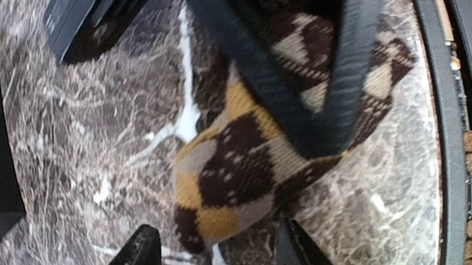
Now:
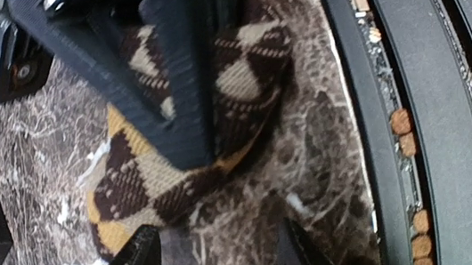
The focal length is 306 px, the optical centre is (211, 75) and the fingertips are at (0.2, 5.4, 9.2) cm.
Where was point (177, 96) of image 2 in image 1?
[337, 88]
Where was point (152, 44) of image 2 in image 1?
[308, 34]
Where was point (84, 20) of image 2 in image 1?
out of view
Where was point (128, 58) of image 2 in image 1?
[272, 42]
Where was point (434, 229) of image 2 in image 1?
out of view
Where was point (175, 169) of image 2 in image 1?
[300, 156]
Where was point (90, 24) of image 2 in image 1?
out of view
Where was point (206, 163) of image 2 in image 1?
[337, 152]
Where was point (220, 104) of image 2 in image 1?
[363, 100]
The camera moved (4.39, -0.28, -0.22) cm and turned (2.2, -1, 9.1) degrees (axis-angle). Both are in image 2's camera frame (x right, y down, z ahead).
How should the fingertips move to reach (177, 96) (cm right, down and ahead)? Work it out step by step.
In image 1: (337, 88)
Lens distortion: small
Without the rotation = (337, 88) rotated by (-2.2, 1, -9.1) degrees = (345, 79)
Parallax in x = 345 − 177 = 168 px
Pixels from centre = 345 − 211 = 134 px
Depth = (focal length × move right − pixels from centre × move ahead) ÷ parallax = (306 × 4.39 − 134 × (-0.22)) ÷ 168 = (1343.34 − (-29.48)) ÷ 168 = 1372.82 ÷ 168 = 8.2 cm
Right of the camera = (x − centre x) × depth ÷ focal length = (177 − 211) × 8.2 ÷ 306 = -0.9 cm
Down from the camera = (y − centre y) × depth ÷ focal length = (96 − 75) × 8.2 ÷ 306 = 0.6 cm
Offset = (right, down, depth) − fingertips = (-0.9, 0.6, 8.2) − (0.2, 5.4, 9.2) = (-1.1, -4.8, -1.0) cm
Between the fingers? no
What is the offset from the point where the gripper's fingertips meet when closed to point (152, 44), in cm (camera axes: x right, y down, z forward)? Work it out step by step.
In image 1: (308, 34)
Lens distortion: small
Without the rotation = (308, 34) rotated by (-2.2, 1, -9.1) degrees = (307, 30)
Parallax in x = 307 − 152 = 155 px
Pixels from centre = 307 − 211 = 96 px
Depth = (focal length × move right − pixels from centre × move ahead) ÷ parallax = (306 × 4.39 − 96 × (-0.22)) ÷ 155 = (1343.34 − (-21.12)) ÷ 155 = 1364.46 ÷ 155 = 8.8 cm
Right of the camera = (x − centre x) × depth ÷ focal length = (152 − 211) × 8.8 ÷ 306 = -1.7 cm
Down from the camera = (y − centre y) × depth ÷ focal length = (44 − 75) × 8.8 ÷ 306 = -0.9 cm
Offset = (right, down, depth) − fingertips = (-1.7, -0.9, 8.8) − (0.2, 5.4, 9.2) = (-1.9, -6.3, -0.4) cm
Between the fingers? no
